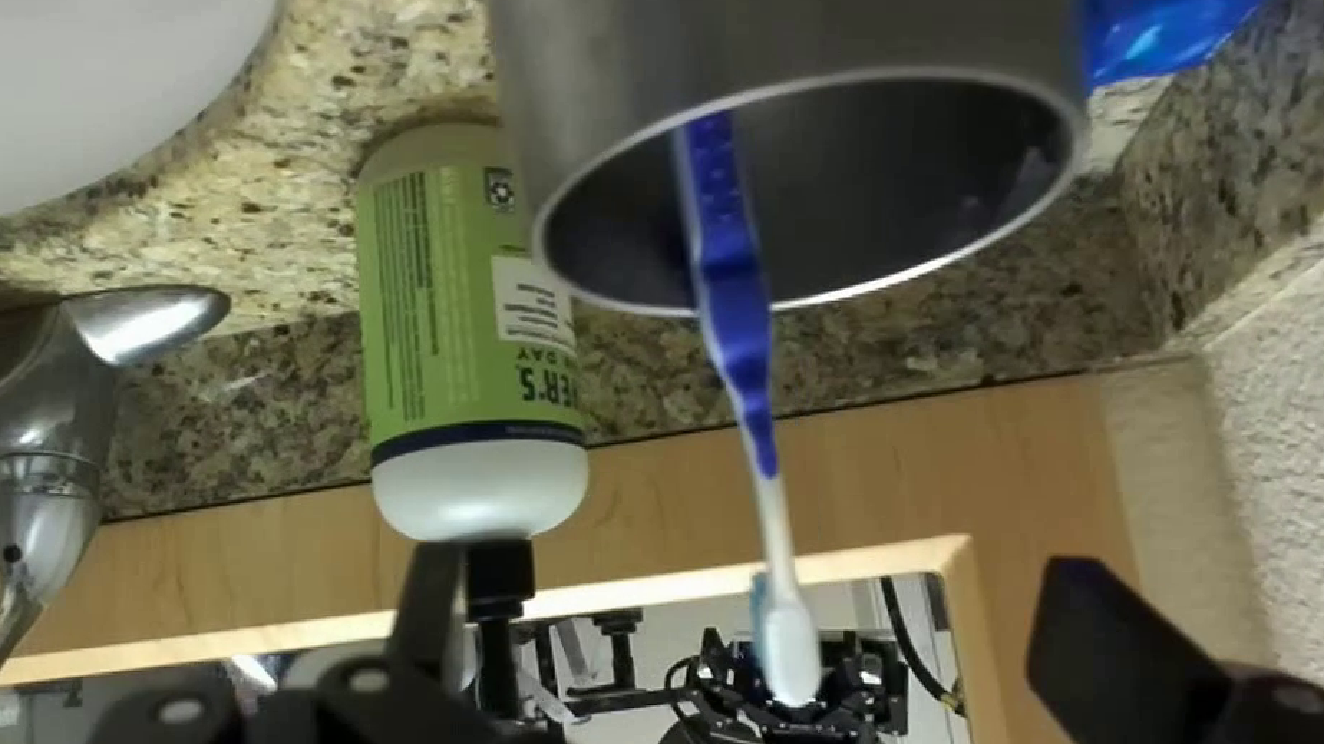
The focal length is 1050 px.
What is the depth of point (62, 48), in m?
0.296
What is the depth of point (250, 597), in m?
0.468
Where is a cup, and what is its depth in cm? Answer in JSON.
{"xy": [867, 2], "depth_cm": 12.4}
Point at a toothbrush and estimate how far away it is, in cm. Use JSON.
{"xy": [733, 310], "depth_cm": 18.5}
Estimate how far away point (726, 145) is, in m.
0.179
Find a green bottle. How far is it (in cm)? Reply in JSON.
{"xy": [443, 317], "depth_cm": 31.0}
